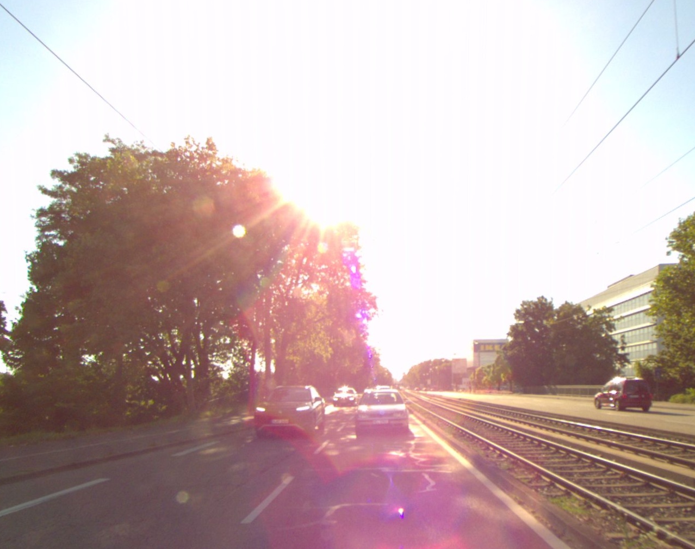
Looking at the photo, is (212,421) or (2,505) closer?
(2,505)

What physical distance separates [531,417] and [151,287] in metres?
18.8

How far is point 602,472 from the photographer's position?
8396 millimetres

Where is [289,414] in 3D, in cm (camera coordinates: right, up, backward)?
(-175, -424, -1459)

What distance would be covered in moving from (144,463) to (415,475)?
6.49 meters

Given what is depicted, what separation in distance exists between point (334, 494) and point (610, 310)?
72.8 metres

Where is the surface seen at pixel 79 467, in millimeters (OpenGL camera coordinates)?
(-5658, -4061, -10169)

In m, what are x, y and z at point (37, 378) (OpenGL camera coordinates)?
(-16.16, -5.56, -26.39)

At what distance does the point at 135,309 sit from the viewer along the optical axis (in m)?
19.8

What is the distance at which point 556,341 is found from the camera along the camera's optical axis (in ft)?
249

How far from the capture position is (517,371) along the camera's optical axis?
76.2 meters

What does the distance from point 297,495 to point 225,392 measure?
131 feet

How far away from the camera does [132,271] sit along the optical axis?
19.7 meters

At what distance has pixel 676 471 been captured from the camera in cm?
862

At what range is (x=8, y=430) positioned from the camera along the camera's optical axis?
73.8 ft

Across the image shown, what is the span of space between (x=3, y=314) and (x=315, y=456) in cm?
906

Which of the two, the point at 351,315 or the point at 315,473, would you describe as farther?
the point at 351,315

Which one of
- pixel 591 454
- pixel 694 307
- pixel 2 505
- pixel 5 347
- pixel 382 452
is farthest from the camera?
pixel 694 307

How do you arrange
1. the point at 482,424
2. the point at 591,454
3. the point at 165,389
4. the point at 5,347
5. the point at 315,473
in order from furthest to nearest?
1. the point at 165,389
2. the point at 482,424
3. the point at 5,347
4. the point at 591,454
5. the point at 315,473

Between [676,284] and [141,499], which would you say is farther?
[676,284]

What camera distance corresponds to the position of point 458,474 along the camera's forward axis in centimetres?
840

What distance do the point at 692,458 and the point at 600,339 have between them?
60.6 m

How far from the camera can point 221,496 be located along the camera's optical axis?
7285 millimetres
